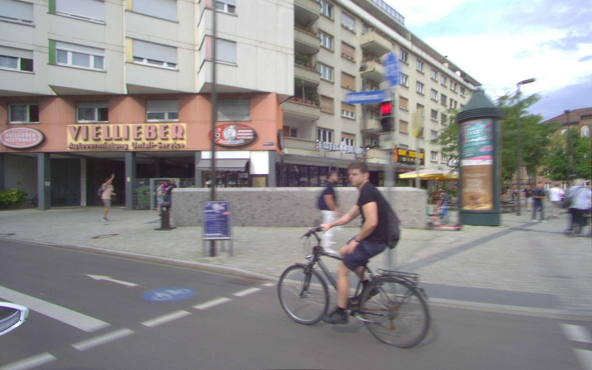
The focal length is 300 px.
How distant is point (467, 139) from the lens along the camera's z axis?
1207 centimetres

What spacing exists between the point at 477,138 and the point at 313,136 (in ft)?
50.7

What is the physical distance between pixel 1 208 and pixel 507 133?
31142mm

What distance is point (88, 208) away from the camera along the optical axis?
19.4m

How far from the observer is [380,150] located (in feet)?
99.4

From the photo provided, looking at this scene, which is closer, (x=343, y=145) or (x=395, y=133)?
(x=395, y=133)

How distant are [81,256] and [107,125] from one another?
1413cm

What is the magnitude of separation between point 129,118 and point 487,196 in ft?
64.3

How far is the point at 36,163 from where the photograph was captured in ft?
73.3

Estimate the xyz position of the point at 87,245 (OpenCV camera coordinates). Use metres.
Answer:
(-5.89, 1.48, 8.55)

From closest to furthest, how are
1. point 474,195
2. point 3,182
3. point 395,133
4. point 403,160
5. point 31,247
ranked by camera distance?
point 395,133 < point 31,247 < point 474,195 < point 3,182 < point 403,160

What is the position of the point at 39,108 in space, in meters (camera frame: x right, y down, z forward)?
(-18.78, -5.79, 22.14)

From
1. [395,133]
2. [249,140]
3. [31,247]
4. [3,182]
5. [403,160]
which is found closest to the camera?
[395,133]

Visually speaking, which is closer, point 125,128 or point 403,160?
point 125,128

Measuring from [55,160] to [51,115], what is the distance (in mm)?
5609

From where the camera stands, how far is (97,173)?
23.7 metres

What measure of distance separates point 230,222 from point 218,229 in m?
0.31

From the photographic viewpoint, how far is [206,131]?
60.9ft

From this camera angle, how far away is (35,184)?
73.4 feet

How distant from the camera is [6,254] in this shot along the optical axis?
749cm

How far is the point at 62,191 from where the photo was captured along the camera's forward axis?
22.9 metres

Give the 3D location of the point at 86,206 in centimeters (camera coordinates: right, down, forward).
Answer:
(-1451, 106, 2091)

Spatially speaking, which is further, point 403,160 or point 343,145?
point 403,160
